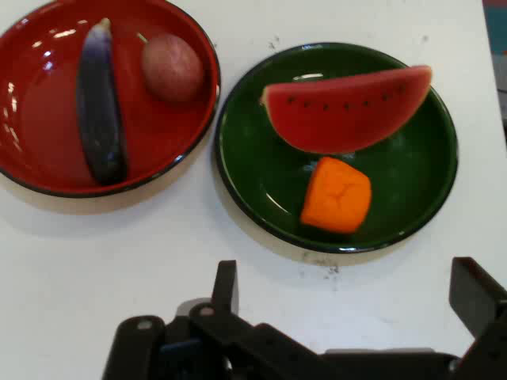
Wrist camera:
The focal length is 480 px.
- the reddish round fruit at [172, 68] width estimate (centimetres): 6
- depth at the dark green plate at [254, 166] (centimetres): 46
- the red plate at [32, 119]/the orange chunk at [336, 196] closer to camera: orange chunk
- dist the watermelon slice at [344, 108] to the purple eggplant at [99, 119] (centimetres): 22
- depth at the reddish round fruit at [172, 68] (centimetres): 45
